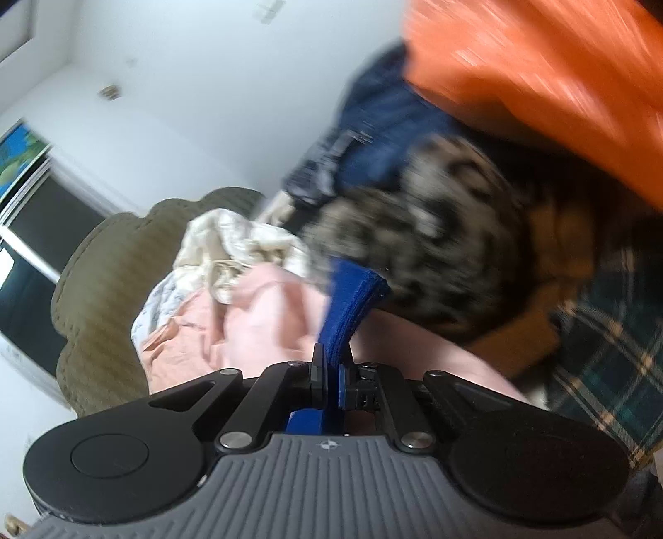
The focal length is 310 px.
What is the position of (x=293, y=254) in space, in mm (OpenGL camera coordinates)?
(-61, 43, -560)

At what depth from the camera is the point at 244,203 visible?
2032 millimetres

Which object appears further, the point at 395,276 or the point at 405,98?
the point at 405,98

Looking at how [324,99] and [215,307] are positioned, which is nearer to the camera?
[215,307]

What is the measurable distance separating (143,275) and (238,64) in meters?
1.282

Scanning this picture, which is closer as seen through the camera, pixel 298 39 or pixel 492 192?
pixel 492 192

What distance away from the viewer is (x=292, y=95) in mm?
1461

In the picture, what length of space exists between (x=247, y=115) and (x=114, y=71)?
1232mm

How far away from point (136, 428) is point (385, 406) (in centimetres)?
5.9

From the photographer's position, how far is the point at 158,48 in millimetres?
1320

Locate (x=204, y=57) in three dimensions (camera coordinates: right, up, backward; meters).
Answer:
(-0.704, 1.270, -1.353)

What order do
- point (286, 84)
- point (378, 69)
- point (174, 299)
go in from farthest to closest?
1. point (286, 84)
2. point (174, 299)
3. point (378, 69)

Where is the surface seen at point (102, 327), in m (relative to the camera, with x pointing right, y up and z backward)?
(-1.165, -0.257, -1.283)

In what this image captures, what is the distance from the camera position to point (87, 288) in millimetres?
1284

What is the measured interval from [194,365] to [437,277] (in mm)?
514

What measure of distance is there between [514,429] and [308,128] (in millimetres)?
1806

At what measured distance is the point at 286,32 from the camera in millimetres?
1155

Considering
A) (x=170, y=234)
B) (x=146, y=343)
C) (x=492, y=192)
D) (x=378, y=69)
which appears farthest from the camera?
(x=170, y=234)

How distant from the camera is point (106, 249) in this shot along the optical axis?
1405 mm

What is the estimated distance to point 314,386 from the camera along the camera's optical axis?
0.304 feet

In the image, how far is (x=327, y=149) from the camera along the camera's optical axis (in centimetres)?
42.5

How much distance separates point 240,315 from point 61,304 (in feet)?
5.087

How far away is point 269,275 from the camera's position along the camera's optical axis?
0.328 m
